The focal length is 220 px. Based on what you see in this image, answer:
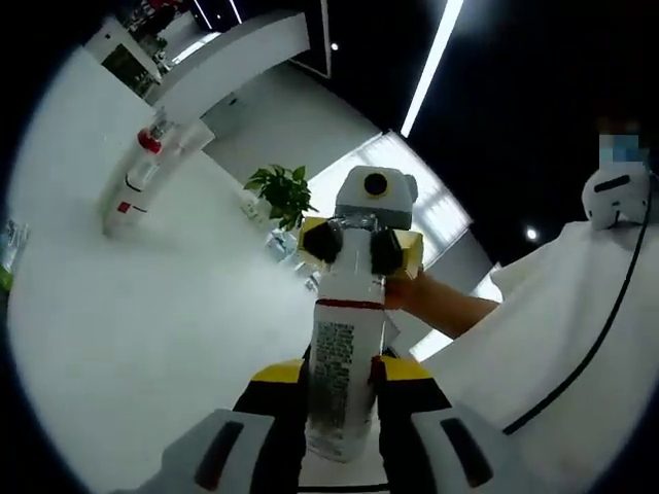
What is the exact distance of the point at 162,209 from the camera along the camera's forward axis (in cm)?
32.1

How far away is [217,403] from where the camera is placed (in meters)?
0.180

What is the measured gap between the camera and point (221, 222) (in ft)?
2.009

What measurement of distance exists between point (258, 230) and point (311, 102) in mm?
2550

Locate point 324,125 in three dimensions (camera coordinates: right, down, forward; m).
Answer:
(-0.190, -1.806, 2.486)

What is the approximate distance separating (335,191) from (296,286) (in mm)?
1851

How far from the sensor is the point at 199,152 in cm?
89.2

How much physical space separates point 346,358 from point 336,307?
0.025m

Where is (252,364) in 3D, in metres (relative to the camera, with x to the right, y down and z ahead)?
(-0.137, 0.164, 0.298)

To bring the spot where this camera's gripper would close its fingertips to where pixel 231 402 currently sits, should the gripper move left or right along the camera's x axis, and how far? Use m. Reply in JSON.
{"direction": "left", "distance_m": 0.128}

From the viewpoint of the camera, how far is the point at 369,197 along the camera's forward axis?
0.679ft

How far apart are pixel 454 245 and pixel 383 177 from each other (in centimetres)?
270.7

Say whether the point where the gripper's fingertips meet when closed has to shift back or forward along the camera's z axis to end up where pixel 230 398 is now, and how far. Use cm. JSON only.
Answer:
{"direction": "forward", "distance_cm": 7.8}

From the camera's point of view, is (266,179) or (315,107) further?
(315,107)

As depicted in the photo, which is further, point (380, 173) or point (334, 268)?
point (380, 173)

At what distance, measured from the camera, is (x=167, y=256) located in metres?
0.270

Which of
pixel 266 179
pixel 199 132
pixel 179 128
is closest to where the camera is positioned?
pixel 179 128

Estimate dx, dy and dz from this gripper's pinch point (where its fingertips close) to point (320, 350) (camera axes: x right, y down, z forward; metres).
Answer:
(-0.006, -0.009, -0.029)

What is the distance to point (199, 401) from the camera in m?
0.159

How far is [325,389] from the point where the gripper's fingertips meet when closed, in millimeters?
35

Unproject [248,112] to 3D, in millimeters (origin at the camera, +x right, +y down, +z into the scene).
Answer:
(-1310, -2147, 2414)

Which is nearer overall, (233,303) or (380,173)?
(380,173)

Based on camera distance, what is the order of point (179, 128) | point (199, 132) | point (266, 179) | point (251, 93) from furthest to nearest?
1. point (251, 93)
2. point (266, 179)
3. point (199, 132)
4. point (179, 128)

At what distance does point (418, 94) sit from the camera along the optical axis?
1.481m

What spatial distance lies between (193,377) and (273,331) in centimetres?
26.4

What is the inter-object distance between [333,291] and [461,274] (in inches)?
113.26

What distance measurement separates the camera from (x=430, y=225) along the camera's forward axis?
2.505 meters
